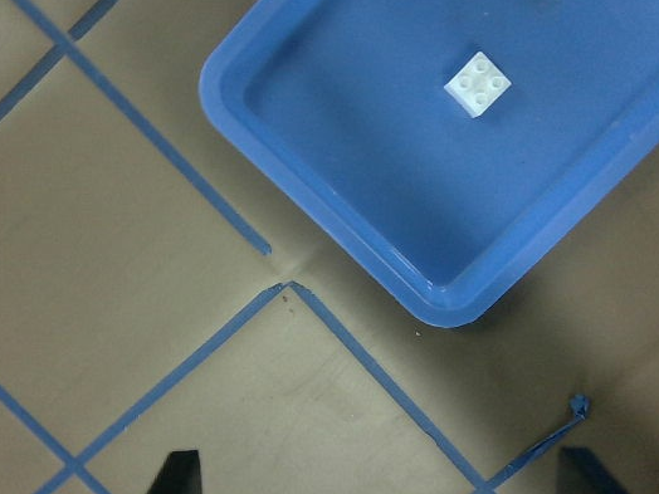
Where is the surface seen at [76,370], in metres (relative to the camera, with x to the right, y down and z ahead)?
(-0.205, 0.100, 0.473)

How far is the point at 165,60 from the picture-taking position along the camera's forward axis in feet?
1.43

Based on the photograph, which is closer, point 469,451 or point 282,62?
point 282,62

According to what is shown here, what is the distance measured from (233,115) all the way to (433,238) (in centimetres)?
17.5

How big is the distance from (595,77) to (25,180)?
1.436ft

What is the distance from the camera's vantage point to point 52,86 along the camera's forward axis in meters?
0.44

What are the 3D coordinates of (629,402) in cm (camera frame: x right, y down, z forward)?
(24.1, 12.5, 46.5)

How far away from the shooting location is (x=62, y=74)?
44.0cm

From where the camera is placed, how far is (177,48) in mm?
435

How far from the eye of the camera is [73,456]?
0.48 metres

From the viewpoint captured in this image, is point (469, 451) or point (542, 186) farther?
point (469, 451)

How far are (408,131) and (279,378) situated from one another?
22.0 cm

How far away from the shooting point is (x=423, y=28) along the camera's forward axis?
0.43 meters

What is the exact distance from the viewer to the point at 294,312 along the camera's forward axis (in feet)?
1.51

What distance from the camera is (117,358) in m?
0.47

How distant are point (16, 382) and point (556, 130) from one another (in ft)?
1.54

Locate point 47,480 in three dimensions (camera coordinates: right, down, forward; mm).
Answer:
(-235, 195, 488)

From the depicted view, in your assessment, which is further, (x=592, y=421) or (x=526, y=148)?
(x=592, y=421)

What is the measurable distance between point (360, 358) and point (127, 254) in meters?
0.20

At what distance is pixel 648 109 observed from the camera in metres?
0.42

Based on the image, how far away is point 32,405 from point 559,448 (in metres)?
0.43
